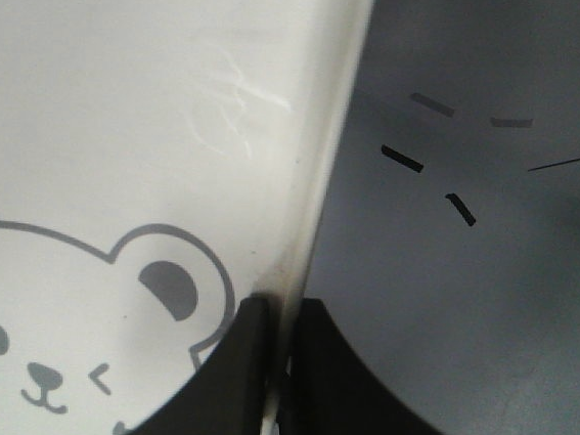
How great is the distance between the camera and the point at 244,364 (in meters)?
0.085

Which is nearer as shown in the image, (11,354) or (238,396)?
(238,396)

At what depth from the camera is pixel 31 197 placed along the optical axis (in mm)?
138

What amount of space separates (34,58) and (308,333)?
0.099 m

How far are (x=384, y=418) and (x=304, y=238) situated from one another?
54 mm

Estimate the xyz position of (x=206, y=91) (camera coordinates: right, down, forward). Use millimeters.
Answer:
(-20, -30, 120)

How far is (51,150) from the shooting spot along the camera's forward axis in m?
0.134

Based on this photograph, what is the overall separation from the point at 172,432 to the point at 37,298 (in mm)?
100

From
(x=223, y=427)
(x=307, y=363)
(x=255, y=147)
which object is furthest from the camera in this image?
(x=255, y=147)

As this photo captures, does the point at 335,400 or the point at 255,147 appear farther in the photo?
the point at 255,147

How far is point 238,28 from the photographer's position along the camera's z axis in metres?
0.113

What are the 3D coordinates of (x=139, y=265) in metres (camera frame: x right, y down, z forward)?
(-0.040, 0.013, 0.136)

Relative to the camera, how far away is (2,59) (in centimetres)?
13.1

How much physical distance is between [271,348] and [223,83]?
62 millimetres

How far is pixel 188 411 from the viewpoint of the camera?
7.0 cm

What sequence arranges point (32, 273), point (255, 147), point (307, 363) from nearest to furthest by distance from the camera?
point (307, 363) < point (255, 147) < point (32, 273)

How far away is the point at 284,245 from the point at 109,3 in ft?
0.233

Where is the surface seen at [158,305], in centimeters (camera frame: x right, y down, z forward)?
(-3.6, 2.4, 13.7)

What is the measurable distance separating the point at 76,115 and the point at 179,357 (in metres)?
0.070

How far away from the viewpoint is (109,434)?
0.151 meters

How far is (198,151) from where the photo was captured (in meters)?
0.125

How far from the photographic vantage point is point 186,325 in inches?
5.37

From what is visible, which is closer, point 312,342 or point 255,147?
point 312,342
